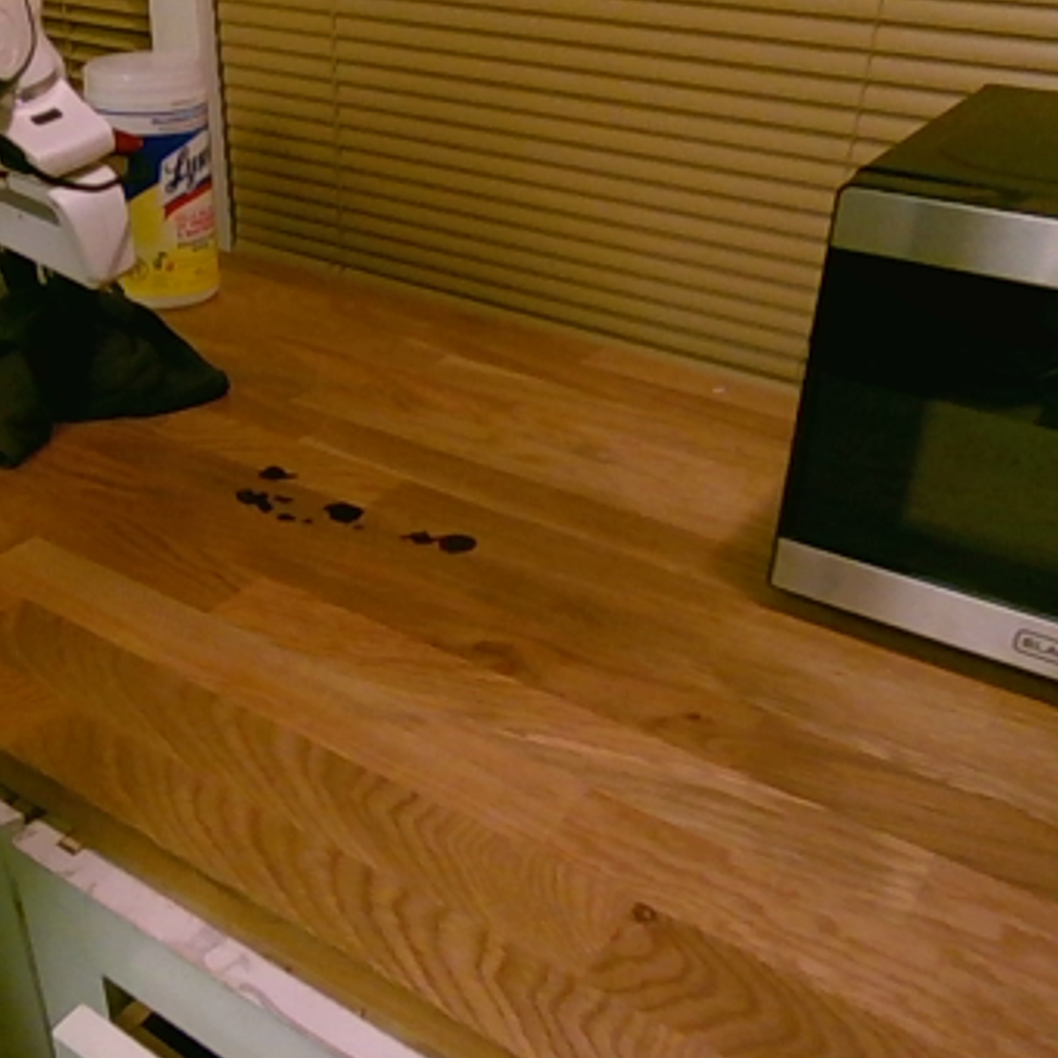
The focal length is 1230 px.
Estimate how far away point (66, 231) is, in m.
0.813
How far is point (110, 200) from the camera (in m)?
0.810
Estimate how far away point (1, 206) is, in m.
0.860
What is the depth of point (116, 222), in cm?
81.7
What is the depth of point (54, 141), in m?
0.780
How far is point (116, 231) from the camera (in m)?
0.819
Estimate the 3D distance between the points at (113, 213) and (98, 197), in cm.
1.5
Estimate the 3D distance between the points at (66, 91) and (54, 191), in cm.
7.9
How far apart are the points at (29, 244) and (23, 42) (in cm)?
16.1
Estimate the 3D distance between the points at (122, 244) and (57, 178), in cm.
6.1
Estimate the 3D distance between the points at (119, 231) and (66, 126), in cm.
7.3
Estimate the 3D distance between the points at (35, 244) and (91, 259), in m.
0.066
